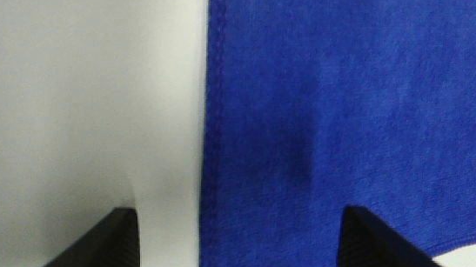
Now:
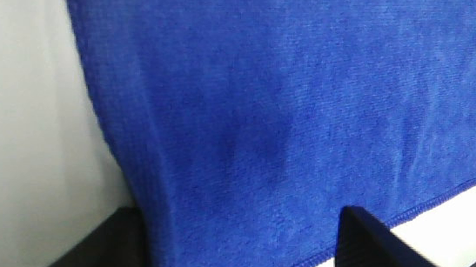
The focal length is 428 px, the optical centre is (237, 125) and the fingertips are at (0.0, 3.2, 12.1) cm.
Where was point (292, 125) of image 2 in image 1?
[393, 121]
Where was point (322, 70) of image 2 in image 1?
[422, 71]
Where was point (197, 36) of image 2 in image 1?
[317, 32]
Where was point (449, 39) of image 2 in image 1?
out of view
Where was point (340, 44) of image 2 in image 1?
[440, 48]
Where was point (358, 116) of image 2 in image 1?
[454, 119]
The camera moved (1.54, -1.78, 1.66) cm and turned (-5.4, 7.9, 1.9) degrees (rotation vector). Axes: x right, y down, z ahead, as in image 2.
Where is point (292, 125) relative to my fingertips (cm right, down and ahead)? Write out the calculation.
In image 1: (393, 121)
Lens distortion: small
Corrected for the turn = (393, 121) rotated by (5.4, -7.9, -1.9) degrees = (329, 77)
Disparity in y = 77 - 125 = -48 px
Pixels from centre = 77 - 125 = -48 px
Depth = (focal length × move down - pixels from centre × move ahead) / disparity = (428 × (-1.78) - (-48) × 1.66) / (-48) = (-761.84 - (-79.68)) / (-48) = -682.16 / (-48) = 14.2 cm
Right of the camera = (x - centre x) × depth / focal length = (292 - 237) × 14.2 / 428 = 1.8 cm
Down from the camera = (y - centre y) × depth / focal length = (125 - 125) × 14.2 / 428 = 0.0 cm
Offset = (right, down, depth) - fingertips = (1.8, 0.0, 14.2) - (0.0, 3.2, 12.1) = (1.8, -3.2, 2.1) cm
Between the fingers? no
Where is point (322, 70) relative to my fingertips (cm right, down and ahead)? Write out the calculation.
In image 1: (422, 71)
Lens distortion: small
Corrected for the turn = (422, 71) rotated by (5.4, -7.9, -1.9) degrees = (355, 28)
Disparity in y = 28 - 70 = -42 px
Pixels from centre = 28 - 125 = -97 px
Depth = (focal length × move down - pixels from centre × move ahead) / disparity = (428 × (-1.78) - (-97) × 1.66) / (-42) = (-761.84 - (-161.02)) / (-42) = -600.82 / (-42) = 14.3 cm
Right of the camera = (x - centre x) × depth / focal length = (322 - 237) × 14.3 / 428 = 2.8 cm
Down from the camera = (y - centre y) × depth / focal length = (70 - 125) × 14.3 / 428 = -1.8 cm
Offset = (right, down, depth) - fingertips = (2.8, -1.8, 14.3) - (0.0, 3.2, 12.1) = (2.8, -5.0, 2.2) cm
Between the fingers? no
